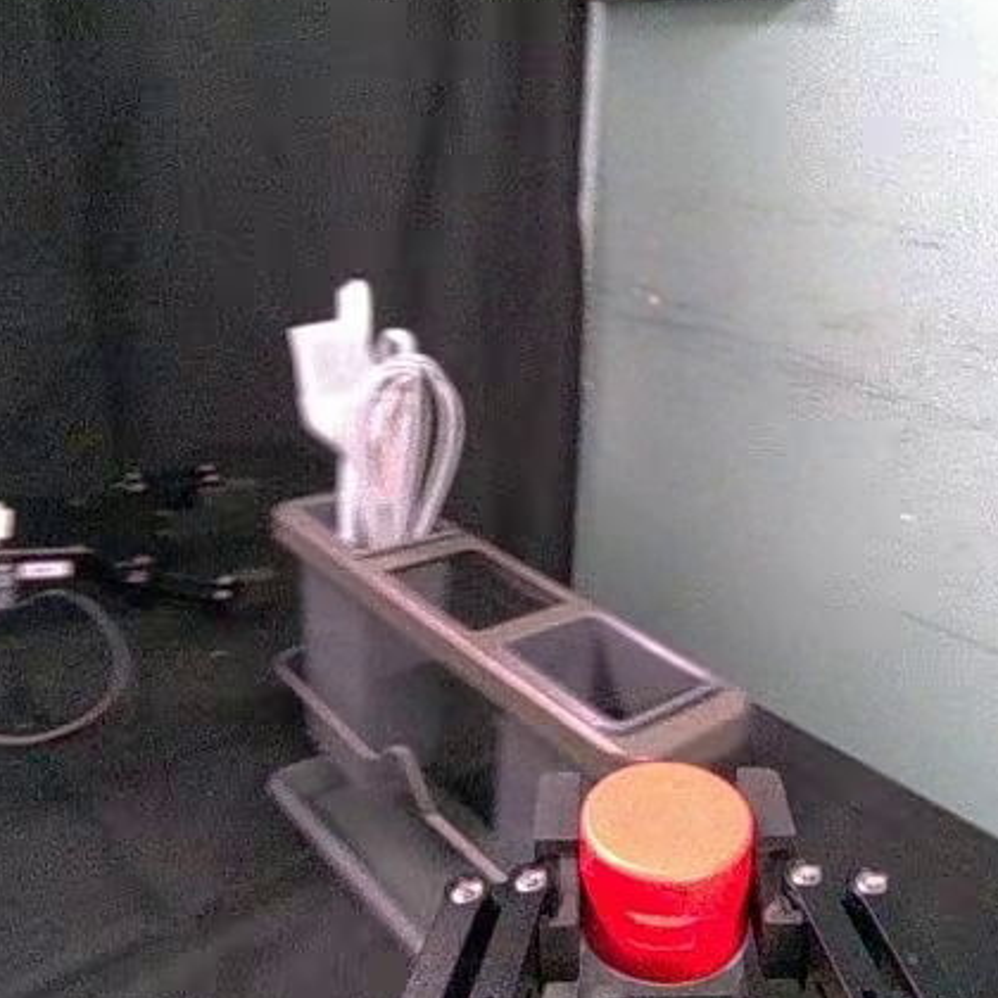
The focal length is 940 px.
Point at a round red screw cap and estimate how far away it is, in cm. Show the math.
Pixel: (668, 828)
Edges: (666, 763), (666, 982)
Apparent size = 982 - 763 = 219 px
Real size: about 2.9 cm
Depth = focal length * real size / apparent size = 940 * 2.9 / 219 = 12.4 cm
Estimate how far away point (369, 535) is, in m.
0.406
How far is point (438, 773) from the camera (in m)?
0.485
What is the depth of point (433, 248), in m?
1.025
